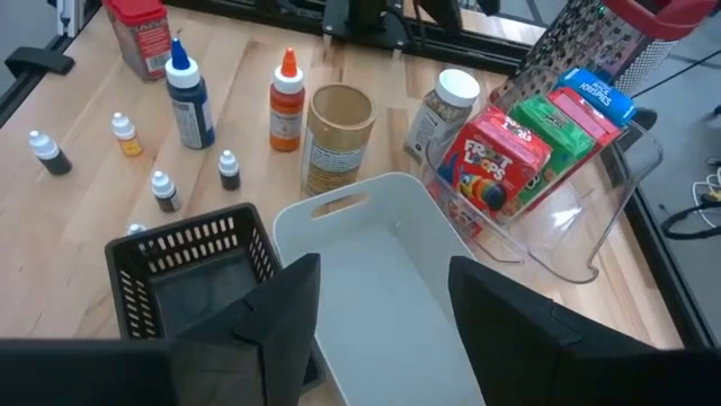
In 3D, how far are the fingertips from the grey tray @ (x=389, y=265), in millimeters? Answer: about 256 mm
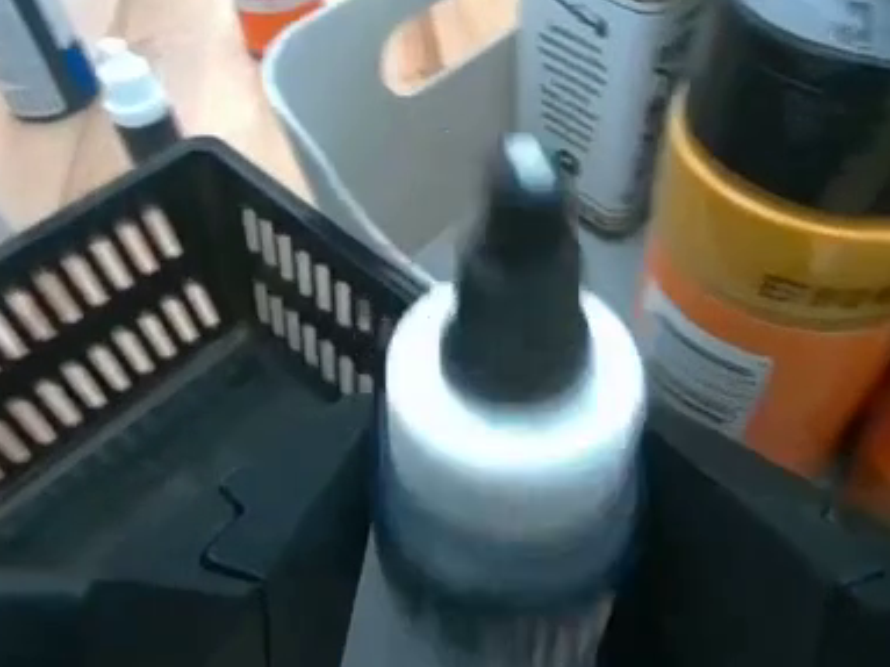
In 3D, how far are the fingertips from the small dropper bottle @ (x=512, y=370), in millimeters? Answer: about 34 mm
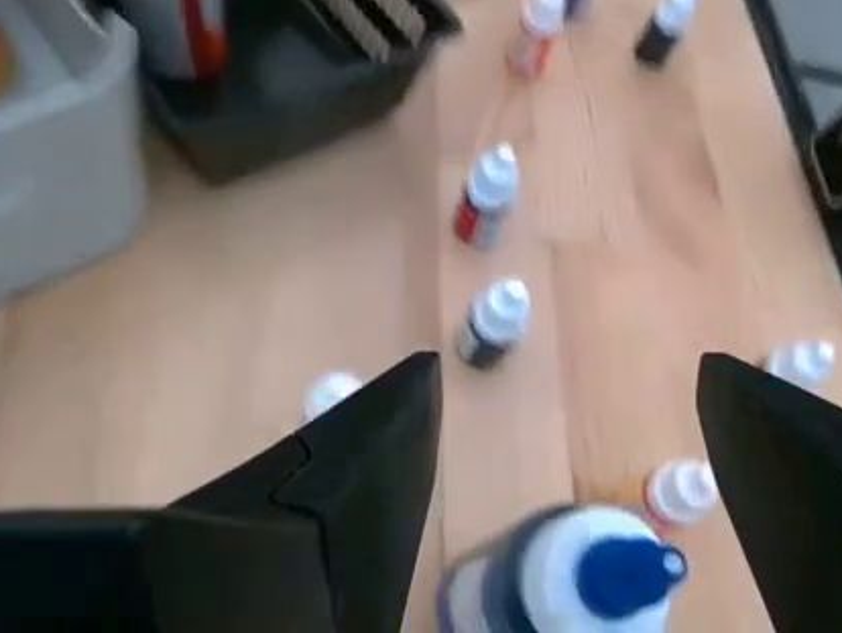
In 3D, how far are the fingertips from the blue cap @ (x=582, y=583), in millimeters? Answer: about 41 mm
